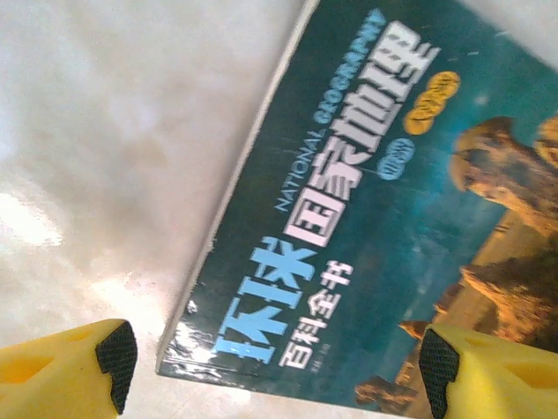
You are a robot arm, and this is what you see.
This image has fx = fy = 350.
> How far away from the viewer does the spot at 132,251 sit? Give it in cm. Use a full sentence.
From where the picture was taken, the spot at 132,251 is about 12.4 centimetres away.
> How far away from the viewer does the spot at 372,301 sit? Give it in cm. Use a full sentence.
From where the picture was taken, the spot at 372,301 is about 14.7 centimetres away.
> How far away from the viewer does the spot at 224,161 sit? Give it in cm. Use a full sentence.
From where the picture was taken, the spot at 224,161 is about 12.5 centimetres away.
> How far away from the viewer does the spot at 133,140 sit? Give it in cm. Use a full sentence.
From where the picture was taken, the spot at 133,140 is about 11.5 centimetres away.
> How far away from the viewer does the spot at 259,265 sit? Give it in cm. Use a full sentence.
From where the picture was taken, the spot at 259,265 is about 12.9 centimetres away.
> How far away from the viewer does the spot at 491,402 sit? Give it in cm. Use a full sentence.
From where the picture was taken, the spot at 491,402 is about 6.5 centimetres away.
